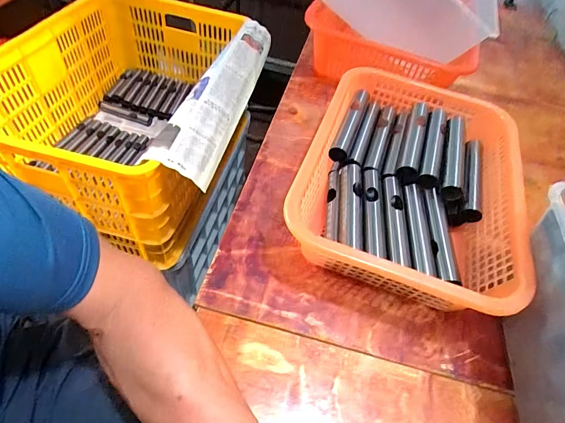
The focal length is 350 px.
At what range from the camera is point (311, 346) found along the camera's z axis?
364 millimetres

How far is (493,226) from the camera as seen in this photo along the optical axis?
1.340 ft

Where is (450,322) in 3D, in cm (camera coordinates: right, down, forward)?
(19.1, 12.7, 39.6)

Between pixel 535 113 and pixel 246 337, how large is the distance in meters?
0.680

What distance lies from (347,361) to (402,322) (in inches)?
3.18

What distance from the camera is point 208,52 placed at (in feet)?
3.319

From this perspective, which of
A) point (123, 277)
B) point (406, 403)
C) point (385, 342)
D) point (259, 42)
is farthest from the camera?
point (259, 42)

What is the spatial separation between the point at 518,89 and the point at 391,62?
341 mm

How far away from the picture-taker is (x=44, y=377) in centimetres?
36.9

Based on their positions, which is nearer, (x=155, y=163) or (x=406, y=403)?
(x=406, y=403)

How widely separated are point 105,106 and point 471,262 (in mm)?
965

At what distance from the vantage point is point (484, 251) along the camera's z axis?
15.90 inches

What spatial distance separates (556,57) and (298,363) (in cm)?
90.3

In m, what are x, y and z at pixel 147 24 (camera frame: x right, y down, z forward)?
(-0.370, -0.513, 0.952)

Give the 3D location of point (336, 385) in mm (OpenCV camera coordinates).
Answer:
(54, 173, 344)

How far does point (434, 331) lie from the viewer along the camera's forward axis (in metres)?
0.386

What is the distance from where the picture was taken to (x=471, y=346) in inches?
15.05

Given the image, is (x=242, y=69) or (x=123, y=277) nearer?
(x=123, y=277)

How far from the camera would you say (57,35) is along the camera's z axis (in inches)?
33.52

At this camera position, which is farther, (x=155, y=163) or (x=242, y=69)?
(x=242, y=69)

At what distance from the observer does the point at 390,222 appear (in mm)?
420

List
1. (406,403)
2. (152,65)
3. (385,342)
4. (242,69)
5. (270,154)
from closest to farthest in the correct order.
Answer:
(406,403), (385,342), (270,154), (242,69), (152,65)

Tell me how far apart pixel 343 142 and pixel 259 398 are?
0.316 meters
